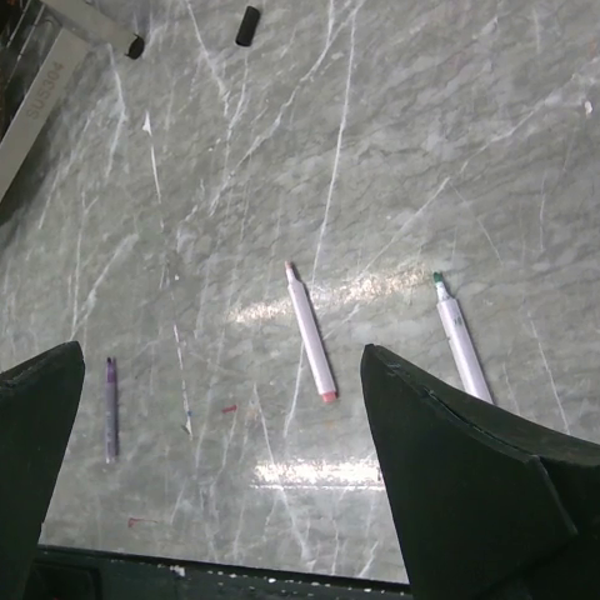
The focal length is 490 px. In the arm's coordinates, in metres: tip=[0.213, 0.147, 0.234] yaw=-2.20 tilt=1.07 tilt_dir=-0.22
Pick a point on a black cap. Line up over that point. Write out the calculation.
Black cap: pixel (249, 25)
Where the gripper would land: (428, 339)
Error right in the picture ≈ -0.140 m
Error up in the picture ≈ 0.265 m
Picture right, in the arm's axes = (cos(yaw), sin(yaw)) = (cos(-2.20), sin(-2.20)) = (-0.589, -0.808)
Picture up, in the arm's axes = (-sin(yaw), cos(yaw)) = (0.808, -0.589)
Move = error right * picture right + error up * picture up = -0.140 * (-0.589, -0.808) + 0.265 * (0.808, -0.589) = (0.297, -0.043) m
Target = tip + move = (0.213, 0.147) + (0.297, -0.043) = (0.510, 0.104) m
Length of the move = sqrt(0.297^2 + (-0.043)^2) = 0.300 m
Lined up to begin with (within 0.02 m)? 0.300 >= 0.02, so no
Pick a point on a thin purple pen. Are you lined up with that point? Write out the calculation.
Thin purple pen: pixel (111, 408)
Where the gripper would land: (428, 339)
Error right in the picture ≈ -0.308 m
Error up in the picture ≈ -0.075 m
Picture right, in the arm's axes = (cos(yaw), sin(yaw)) = (cos(-2.20), sin(-2.20)) = (-0.589, -0.808)
Picture up, in the arm's axes = (-sin(yaw), cos(yaw)) = (0.808, -0.589)
Move = error right * picture right + error up * picture up = -0.308 * (-0.589, -0.808) + (-0.075) * (0.808, -0.589) = (0.121, 0.293) m
Target = tip + move = (0.213, 0.147) + (0.121, 0.293) = (0.334, 0.440) m
Length of the move = sqrt(0.121^2 + 0.293^2) = 0.317 m
Lined up (within 0.02 m)? 0.317 >= 0.02, so no
